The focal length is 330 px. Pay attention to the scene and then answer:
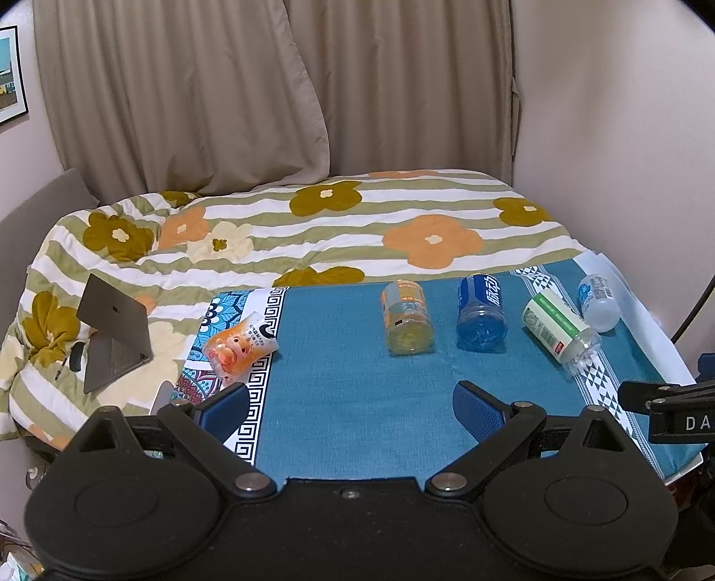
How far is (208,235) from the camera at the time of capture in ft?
3.627

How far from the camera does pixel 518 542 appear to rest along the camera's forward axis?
0.133 ft

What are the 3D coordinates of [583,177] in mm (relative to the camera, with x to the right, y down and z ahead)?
(829, -471, 907)

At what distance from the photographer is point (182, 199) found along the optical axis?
4.577ft

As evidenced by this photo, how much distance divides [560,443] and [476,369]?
31.3cm

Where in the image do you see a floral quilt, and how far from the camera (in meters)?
(313, 224), 1.060 meters

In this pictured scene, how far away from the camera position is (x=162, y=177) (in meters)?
1.344

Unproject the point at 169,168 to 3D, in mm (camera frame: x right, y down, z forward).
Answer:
(-877, -680, 1333)

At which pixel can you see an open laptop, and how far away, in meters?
(114, 335), 0.622 meters

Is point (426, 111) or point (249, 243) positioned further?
point (426, 111)

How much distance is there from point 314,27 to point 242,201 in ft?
2.614

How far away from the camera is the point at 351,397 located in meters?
0.375

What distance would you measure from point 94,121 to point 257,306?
58.15 inches

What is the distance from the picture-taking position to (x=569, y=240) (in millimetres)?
804

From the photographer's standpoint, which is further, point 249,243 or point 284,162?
point 284,162

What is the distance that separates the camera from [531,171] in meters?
1.230

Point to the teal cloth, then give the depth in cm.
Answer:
(349, 402), 37.0 cm

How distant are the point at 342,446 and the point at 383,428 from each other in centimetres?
4.8

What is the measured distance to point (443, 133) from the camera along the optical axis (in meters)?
1.366

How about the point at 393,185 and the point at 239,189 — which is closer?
the point at 393,185
